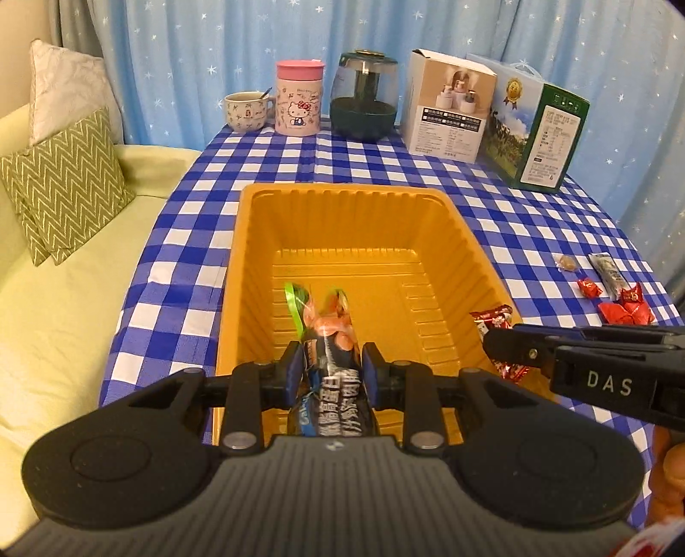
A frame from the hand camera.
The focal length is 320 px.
The range from the camera to the surface at (460, 40) is 52.7 centimeters.
From the lens, the surface at (468, 397) is about 7.9 centimeters away.
The distance between the lens and the surface at (188, 365) is 23.0 centimeters.
The distance separating the surface at (468, 397) and the surface at (117, 385) is roughly 25.7 centimeters.
The surface at (117, 385) is at a depth of 20.6 centimeters.
Relative to the camera, the surface at (324, 324) sits at a depth of 15.0 centimeters.
The actual distance between the surface at (188, 365) and the surface at (121, 378) is close to 6.3 centimeters.
The camera depth at the surface at (121, 378) is 21.2 centimeters.
